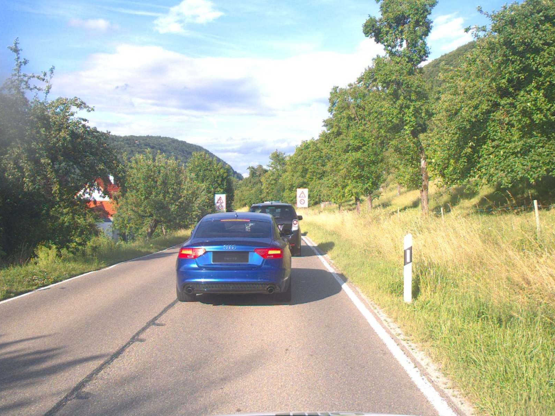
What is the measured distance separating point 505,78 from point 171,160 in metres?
29.1

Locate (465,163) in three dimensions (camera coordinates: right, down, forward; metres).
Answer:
(5.99, -1.36, 17.70)

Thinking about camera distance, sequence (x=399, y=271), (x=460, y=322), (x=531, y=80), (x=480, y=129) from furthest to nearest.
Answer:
1. (x=480, y=129)
2. (x=531, y=80)
3. (x=399, y=271)
4. (x=460, y=322)

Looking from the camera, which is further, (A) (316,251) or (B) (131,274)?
(A) (316,251)

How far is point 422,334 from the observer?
662 cm

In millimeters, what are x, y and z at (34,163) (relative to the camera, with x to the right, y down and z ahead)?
(-9210, -1607, 21426)

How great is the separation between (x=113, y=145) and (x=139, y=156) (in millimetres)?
20314

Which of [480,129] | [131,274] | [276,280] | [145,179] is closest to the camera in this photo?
[276,280]

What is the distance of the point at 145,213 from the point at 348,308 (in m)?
34.3

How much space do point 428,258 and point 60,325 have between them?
22.3 feet

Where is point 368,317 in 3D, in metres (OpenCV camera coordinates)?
(1.27, 1.45, 7.80)

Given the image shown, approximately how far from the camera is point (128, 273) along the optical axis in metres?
13.6

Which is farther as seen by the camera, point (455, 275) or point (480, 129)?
point (480, 129)

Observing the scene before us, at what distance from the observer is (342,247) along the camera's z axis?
18.2 metres

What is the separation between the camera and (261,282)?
26.3ft

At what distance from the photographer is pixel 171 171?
40.4 meters

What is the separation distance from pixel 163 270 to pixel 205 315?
6.08 meters

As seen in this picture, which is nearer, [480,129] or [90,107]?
[480,129]

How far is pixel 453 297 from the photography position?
27.0 ft

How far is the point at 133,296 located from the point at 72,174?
38.7 feet

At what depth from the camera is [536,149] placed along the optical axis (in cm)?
1651

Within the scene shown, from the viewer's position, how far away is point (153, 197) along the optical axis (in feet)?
131

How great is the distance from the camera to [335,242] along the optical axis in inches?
798
